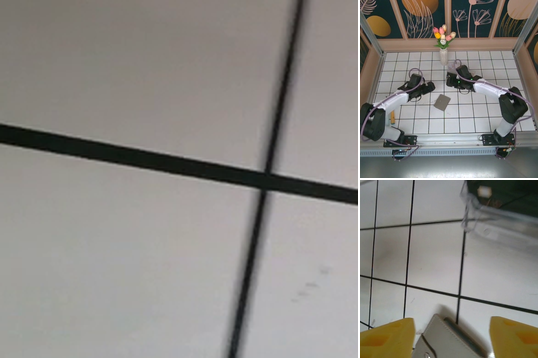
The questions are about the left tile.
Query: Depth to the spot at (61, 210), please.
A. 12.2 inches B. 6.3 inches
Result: B. 6.3 inches
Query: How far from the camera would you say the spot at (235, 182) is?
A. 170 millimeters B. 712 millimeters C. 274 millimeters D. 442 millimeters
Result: A. 170 millimeters
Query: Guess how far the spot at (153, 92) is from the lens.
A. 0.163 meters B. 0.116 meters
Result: A. 0.163 meters
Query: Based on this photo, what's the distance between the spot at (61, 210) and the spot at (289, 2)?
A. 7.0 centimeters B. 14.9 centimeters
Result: A. 7.0 centimeters
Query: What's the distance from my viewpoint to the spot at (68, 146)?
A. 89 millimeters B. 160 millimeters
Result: B. 160 millimeters
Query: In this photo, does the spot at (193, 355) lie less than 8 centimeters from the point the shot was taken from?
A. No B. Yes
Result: A. No
